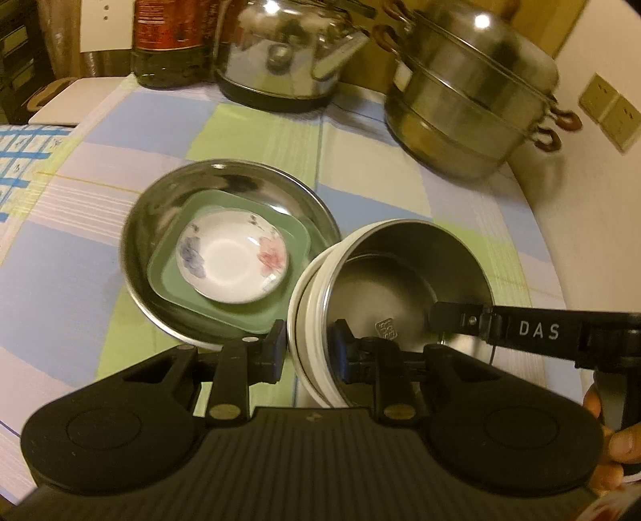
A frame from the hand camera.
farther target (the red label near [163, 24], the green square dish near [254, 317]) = red label
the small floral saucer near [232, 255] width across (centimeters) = 10.7
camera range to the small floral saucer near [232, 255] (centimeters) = 28.8
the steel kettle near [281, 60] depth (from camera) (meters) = 0.385
